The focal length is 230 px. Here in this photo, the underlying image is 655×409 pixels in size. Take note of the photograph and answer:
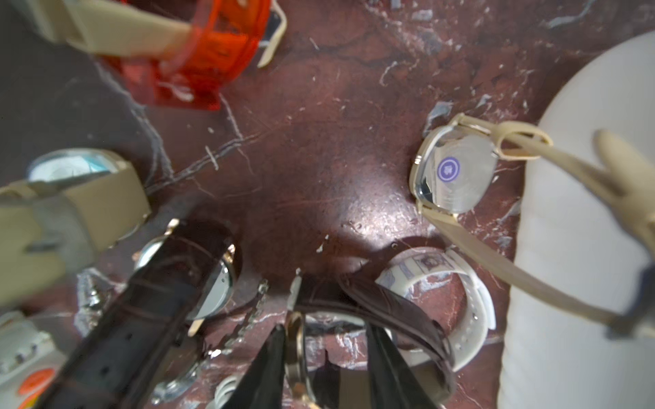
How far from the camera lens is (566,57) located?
94 mm

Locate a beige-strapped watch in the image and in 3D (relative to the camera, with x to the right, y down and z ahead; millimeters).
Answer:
(457, 170), at (55, -13, 96)

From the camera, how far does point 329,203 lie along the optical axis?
103mm

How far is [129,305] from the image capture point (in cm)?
6.1

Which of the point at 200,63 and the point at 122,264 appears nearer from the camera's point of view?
the point at 200,63

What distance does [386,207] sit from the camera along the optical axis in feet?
0.348

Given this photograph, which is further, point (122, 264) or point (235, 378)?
point (235, 378)

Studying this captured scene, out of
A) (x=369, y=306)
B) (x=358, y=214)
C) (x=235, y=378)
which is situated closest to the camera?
(x=369, y=306)

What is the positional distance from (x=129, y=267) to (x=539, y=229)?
0.185 metres

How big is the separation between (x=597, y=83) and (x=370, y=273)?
110mm

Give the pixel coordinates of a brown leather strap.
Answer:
(401, 312)

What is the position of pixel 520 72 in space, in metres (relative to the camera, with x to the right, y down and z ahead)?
(0.080, -0.051, 0.094)

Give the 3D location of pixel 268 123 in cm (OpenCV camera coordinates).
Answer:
(-2.3, -3.0, 9.1)

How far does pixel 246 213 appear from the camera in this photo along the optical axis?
0.330 ft

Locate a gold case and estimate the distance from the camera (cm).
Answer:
(296, 340), 8.4 cm

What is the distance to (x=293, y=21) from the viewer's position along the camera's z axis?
82 mm

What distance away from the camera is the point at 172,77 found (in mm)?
62

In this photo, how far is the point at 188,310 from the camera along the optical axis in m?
0.068

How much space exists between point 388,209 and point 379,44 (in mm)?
63

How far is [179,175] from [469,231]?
13.3 cm
